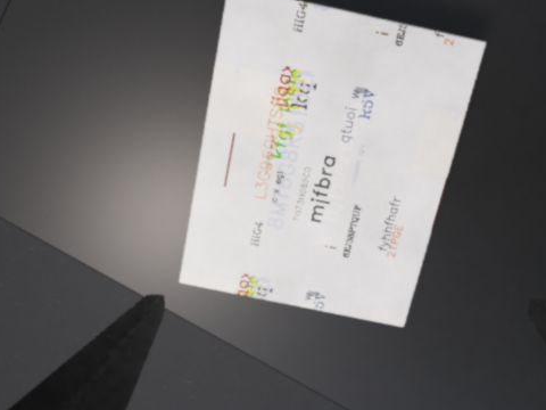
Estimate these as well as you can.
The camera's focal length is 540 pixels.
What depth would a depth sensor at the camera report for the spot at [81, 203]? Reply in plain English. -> Seen from the camera, the spot at [81, 203] lies at a depth of 401 mm.
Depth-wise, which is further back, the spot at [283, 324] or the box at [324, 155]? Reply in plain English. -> From the camera's viewpoint, the farther of the spot at [283, 324] and the box at [324, 155] is the spot at [283, 324].
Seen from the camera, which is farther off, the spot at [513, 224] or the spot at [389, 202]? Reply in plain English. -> Depth comparison of the spot at [513, 224] and the spot at [389, 202]: the farther is the spot at [513, 224].
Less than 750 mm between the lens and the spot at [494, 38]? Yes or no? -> Yes
